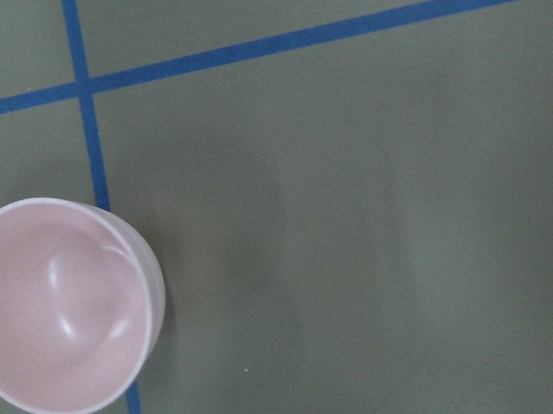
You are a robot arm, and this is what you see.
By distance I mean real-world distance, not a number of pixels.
1. Let me check the distance from the spot at [199, 29] to the spot at [123, 68].
They're about 5.6 centimetres apart.
2. Checking: how far is the spot at [123, 68] from my camera right now?
Estimated at 25.6 centimetres.
3. Estimate how far from the lens the spot at [204, 329] is.
It's about 26.0 centimetres away.
4. So how far away from us is the spot at [240, 179] in this picture?
Estimated at 24.9 centimetres.
5. Distance from camera: which is greater, the spot at [472, 116] or the spot at [84, 178]?
I'd go with the spot at [84, 178].
6. depth from camera for the spot at [143, 92]
25.5 centimetres from the camera.
